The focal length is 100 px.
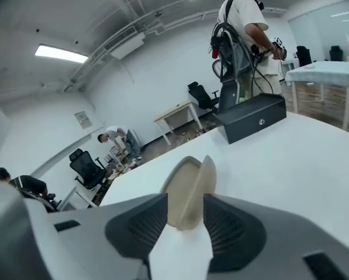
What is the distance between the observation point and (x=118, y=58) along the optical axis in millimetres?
2426

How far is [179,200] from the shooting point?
202 millimetres

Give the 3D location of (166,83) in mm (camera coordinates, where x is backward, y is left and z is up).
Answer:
(-2982, 268, 1738)

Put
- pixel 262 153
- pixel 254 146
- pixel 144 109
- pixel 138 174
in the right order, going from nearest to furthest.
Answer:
pixel 262 153
pixel 254 146
pixel 138 174
pixel 144 109

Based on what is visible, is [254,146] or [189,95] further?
[189,95]

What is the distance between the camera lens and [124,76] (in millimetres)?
2903

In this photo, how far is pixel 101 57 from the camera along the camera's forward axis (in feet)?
7.113

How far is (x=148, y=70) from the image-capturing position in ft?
9.340

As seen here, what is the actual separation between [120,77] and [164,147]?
2682 millimetres

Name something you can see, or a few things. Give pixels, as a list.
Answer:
- case [189,181]

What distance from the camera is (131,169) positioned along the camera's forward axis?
2678mm

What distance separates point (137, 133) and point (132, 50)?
2.683 meters

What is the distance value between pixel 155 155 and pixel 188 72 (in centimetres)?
260.6

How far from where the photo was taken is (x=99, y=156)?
9.362 ft

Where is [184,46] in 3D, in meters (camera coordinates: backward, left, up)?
(-2.541, -0.245, 2.823)

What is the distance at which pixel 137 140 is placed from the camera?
3702 millimetres

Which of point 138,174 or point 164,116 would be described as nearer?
point 138,174

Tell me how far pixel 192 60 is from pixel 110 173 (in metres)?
4.085
